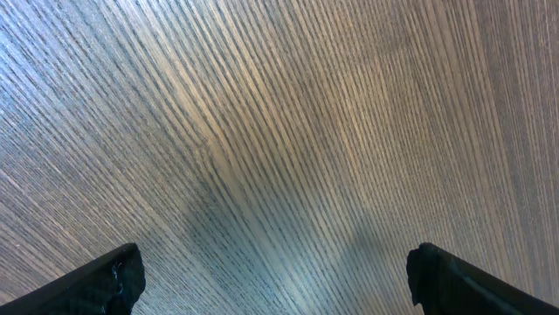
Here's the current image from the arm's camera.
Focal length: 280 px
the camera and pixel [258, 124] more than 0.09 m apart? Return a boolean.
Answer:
True
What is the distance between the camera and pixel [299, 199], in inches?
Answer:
The depth is 5 in.
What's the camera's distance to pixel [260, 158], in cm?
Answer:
Depth: 12 cm.
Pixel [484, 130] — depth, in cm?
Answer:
14 cm or so.
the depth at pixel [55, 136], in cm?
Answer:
Close to 10 cm.
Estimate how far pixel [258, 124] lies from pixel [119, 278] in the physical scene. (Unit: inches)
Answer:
I'd say 3 in.
